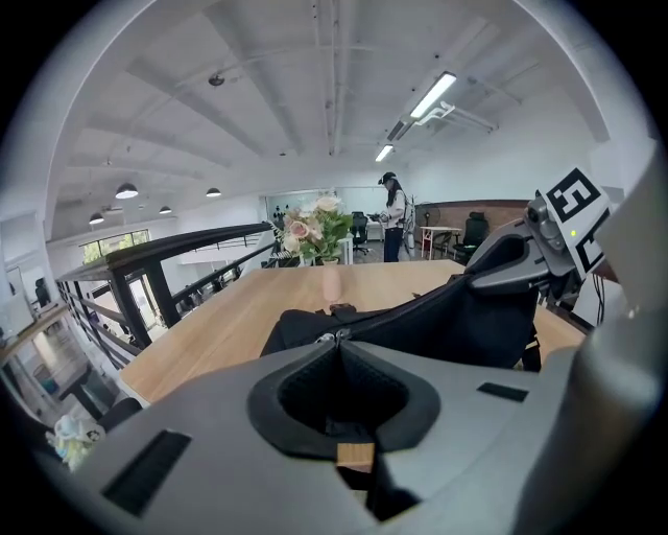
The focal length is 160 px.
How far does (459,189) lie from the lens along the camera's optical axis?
2849 mm

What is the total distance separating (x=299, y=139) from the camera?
3843 millimetres

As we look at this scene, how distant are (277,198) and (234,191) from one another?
5.119 ft

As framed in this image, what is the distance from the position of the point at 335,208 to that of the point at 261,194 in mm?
5700

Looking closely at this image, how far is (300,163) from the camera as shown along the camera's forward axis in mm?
4784

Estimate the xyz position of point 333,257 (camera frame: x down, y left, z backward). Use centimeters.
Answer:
(-2.3, 0.4, -46.0)

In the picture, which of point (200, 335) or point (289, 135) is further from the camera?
point (289, 135)

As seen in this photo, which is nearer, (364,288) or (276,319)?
(276,319)

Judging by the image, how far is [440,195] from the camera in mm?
3493

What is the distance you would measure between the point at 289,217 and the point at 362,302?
0.320 m

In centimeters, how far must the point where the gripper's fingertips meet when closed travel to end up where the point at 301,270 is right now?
71.7

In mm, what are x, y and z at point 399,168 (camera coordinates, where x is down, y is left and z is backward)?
(-3369, -2244, -4749)

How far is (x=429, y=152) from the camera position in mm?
3480

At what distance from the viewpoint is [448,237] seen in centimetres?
310.5

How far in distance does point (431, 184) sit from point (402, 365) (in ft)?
16.779

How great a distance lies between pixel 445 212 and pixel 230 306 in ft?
15.273

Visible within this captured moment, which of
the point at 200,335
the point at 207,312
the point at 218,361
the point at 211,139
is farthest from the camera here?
the point at 211,139

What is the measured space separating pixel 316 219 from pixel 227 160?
6146 millimetres

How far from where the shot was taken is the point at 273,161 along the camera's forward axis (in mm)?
4680

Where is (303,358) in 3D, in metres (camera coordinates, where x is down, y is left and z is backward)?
(0.052, 0.018, -0.079)

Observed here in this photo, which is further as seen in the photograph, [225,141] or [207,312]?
[225,141]

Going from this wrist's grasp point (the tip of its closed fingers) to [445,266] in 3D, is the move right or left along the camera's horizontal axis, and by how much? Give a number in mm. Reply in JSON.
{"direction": "right", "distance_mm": 571}

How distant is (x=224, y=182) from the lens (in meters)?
4.488

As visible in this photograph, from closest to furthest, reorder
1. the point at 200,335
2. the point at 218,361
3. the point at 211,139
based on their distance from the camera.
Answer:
the point at 218,361, the point at 200,335, the point at 211,139

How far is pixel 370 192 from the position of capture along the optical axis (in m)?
5.026

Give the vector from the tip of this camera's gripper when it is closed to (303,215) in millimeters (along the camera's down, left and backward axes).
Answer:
(-164, 78, -226)

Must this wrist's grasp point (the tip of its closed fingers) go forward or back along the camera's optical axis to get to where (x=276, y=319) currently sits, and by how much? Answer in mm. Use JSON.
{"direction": "forward", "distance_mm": 299}
